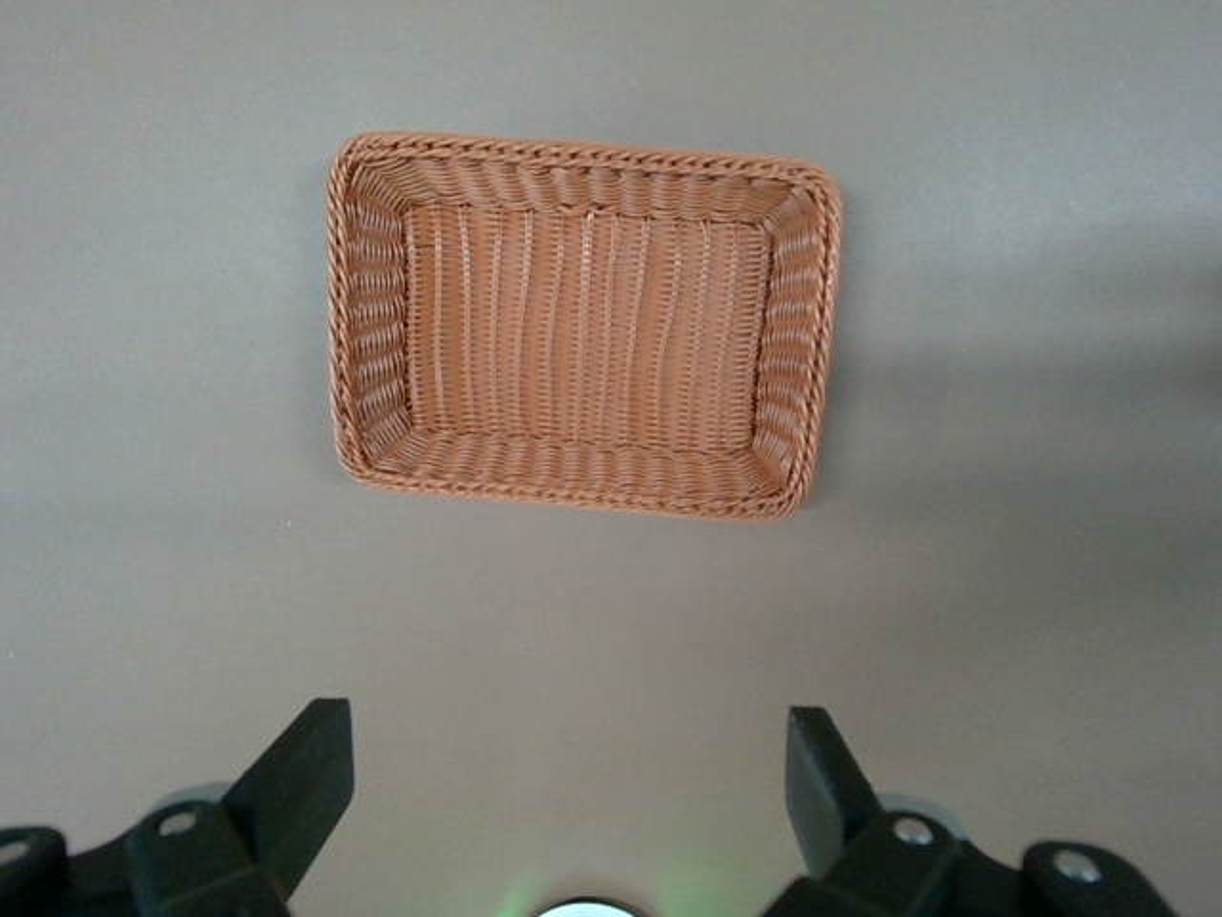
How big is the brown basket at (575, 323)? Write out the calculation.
Actual size ≈ 34.5 cm
Edge pixels: (331, 307), (828, 343)
Size in pixels = √((828 − 331)² + (343 − 307)²) = 498 px
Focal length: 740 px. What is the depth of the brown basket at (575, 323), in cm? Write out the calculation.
Depth = focal length × actual size ÷ size in pixels = 740 × 34.5 ÷ 498 = 51.3 cm
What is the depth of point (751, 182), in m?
0.49
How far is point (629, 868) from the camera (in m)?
0.67
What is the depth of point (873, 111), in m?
0.53
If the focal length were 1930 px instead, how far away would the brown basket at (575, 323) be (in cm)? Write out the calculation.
Depth = focal length × actual size ÷ size in pixels = 1930 × 34.5 ÷ 498 = 133.7 cm
